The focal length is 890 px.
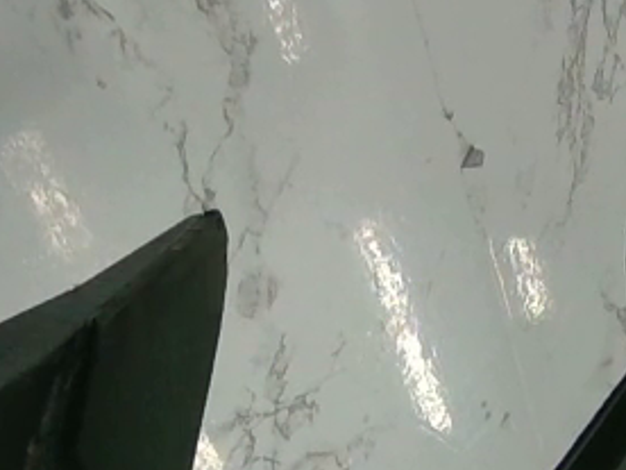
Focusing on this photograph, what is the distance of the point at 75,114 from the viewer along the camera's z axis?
187 millimetres

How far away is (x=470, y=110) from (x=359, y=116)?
4.7 cm

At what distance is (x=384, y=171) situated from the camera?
0.825ft

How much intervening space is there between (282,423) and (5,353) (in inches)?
6.41

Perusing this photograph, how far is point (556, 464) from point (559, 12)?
18.3 cm

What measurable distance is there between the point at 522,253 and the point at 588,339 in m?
0.070

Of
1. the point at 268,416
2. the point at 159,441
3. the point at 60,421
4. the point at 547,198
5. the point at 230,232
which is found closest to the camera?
the point at 60,421

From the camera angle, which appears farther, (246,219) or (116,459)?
(246,219)

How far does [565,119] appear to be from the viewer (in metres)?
0.305

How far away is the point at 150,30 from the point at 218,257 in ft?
0.219

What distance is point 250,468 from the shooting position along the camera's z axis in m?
0.247

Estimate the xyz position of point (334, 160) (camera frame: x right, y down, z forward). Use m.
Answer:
(0.006, -0.020, 0.237)

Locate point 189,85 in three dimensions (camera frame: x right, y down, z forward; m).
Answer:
(-0.027, -0.034, 0.202)

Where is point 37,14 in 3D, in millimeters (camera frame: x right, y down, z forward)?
(-53, -43, 176)

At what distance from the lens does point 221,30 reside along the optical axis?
203 millimetres

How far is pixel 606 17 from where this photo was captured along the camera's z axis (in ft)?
1.007

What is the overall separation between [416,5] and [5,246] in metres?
0.123

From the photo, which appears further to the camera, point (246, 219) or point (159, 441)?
point (246, 219)

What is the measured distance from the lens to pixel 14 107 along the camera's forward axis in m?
0.179

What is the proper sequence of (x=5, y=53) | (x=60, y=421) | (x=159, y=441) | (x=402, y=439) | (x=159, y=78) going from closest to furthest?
(x=60, y=421), (x=159, y=441), (x=5, y=53), (x=159, y=78), (x=402, y=439)

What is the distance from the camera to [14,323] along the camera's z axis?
0.103 m

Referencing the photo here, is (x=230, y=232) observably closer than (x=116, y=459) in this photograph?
No

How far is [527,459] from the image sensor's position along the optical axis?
34.4 centimetres
